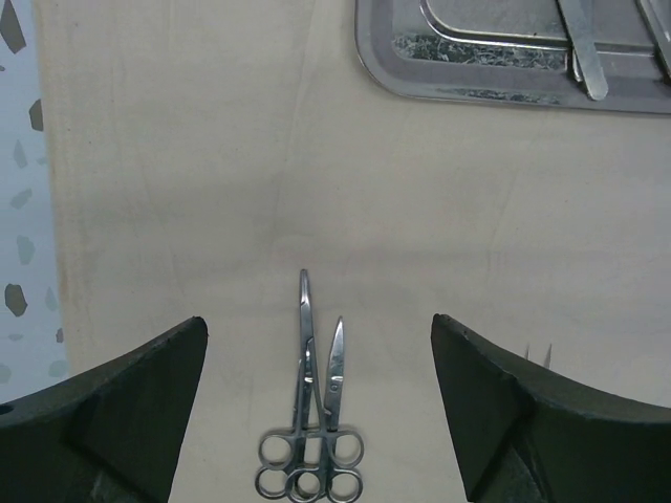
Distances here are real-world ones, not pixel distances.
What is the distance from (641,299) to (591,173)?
0.094 m

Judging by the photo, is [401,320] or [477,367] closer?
[477,367]

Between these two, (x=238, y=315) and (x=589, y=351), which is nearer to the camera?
(x=238, y=315)

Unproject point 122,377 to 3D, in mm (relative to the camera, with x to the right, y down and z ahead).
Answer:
(-49, 27, 91)

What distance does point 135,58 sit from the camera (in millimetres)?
219

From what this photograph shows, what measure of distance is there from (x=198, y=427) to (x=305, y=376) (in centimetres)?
7.9

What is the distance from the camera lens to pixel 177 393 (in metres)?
0.120

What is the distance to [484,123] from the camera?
239 mm

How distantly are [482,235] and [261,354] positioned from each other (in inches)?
6.21

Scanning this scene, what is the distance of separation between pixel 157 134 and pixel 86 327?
12.6 cm

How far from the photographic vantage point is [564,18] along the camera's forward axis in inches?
9.01

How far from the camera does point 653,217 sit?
10.17 inches

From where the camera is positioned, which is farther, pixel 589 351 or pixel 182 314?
pixel 589 351

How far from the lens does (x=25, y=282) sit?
243 millimetres

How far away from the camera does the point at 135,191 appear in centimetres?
23.4

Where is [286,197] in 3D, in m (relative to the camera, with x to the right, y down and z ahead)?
(-0.033, -0.034, 0.240)

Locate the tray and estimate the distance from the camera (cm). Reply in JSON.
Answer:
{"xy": [503, 63], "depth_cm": 23.2}

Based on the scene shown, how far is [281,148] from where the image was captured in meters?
0.234
